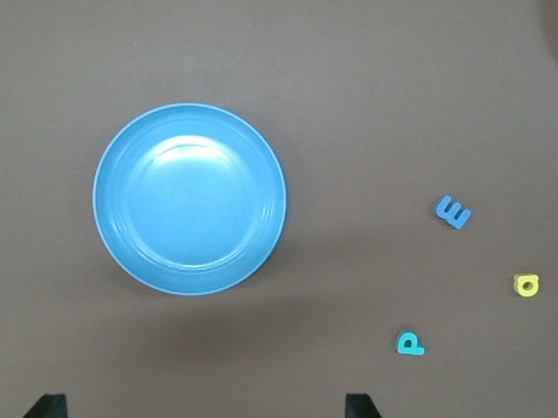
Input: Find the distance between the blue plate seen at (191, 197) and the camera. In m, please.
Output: The blue plate seen at (191, 197) appears at a camera distance of 0.498m.
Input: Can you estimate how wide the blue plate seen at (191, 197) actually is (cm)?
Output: The true width of the blue plate seen at (191, 197) is 19.6cm.
